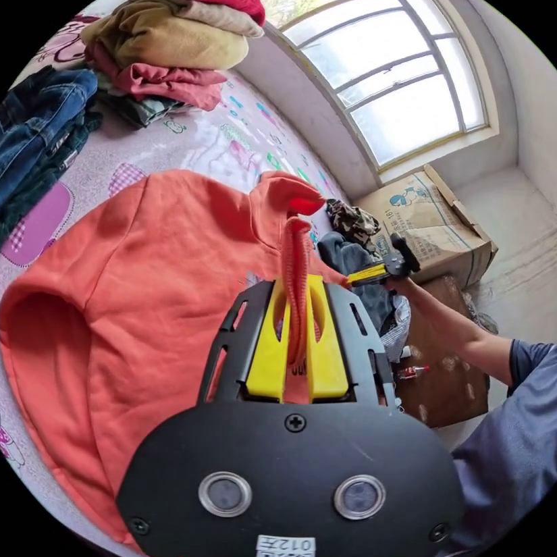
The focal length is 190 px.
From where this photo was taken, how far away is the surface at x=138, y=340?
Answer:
approx. 0.178 meters
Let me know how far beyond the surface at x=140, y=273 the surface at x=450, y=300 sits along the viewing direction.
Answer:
approx. 0.835 meters
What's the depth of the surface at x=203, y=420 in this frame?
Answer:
approx. 0.047 meters
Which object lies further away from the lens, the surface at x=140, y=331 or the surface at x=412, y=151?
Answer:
the surface at x=412, y=151
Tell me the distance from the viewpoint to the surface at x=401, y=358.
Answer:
approx. 1.139 meters
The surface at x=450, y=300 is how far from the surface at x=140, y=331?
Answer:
approx. 1.671 meters
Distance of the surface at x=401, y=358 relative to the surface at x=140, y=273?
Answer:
approx. 1.538 meters
